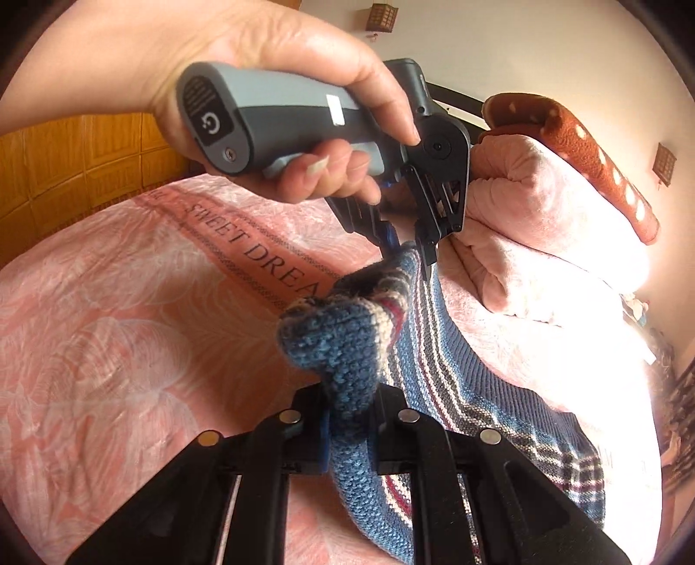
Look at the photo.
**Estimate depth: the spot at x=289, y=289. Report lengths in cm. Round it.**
37 centimetres.

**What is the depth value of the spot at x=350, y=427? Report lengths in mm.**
91 millimetres.

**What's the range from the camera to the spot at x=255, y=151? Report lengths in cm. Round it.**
7 centimetres.

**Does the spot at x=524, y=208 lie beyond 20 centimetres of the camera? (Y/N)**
Y.

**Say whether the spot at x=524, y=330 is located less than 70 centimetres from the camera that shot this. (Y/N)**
Y.

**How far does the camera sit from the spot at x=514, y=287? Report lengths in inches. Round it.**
17 inches.

